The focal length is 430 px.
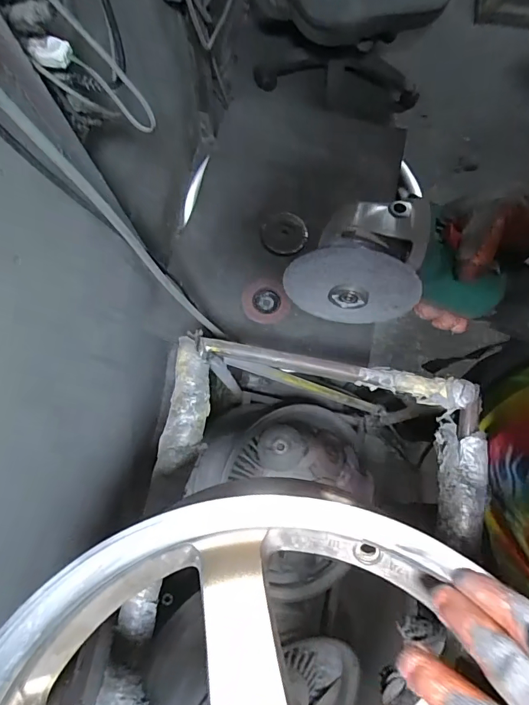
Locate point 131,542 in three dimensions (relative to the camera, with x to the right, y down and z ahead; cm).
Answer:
(-8.4, 12.1, 27.4)

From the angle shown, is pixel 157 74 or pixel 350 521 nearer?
pixel 350 521

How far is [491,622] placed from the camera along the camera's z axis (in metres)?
0.24

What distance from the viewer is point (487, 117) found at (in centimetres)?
128.8

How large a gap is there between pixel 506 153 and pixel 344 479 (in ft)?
3.63

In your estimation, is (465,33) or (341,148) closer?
(341,148)

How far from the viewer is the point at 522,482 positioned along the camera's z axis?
0.39 metres

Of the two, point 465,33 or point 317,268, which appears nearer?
point 317,268

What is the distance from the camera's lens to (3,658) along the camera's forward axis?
259 mm

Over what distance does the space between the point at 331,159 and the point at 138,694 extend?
2.883 ft

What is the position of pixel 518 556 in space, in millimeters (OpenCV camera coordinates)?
(264, 212, 447)

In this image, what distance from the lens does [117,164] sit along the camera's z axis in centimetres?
83.0

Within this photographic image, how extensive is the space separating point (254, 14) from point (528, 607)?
1.65 meters

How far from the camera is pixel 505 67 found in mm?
1287

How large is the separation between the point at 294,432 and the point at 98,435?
0.38 metres

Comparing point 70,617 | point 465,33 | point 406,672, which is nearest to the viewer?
point 406,672

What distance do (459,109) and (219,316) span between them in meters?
1.04

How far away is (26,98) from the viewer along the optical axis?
0.46m

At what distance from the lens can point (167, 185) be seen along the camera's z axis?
98.2 centimetres

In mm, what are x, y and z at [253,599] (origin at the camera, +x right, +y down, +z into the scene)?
(-7, 158, 275)

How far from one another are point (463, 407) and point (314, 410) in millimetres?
420

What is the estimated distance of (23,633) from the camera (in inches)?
10.34

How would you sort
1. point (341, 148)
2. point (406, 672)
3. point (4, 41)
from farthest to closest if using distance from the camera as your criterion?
point (341, 148)
point (4, 41)
point (406, 672)
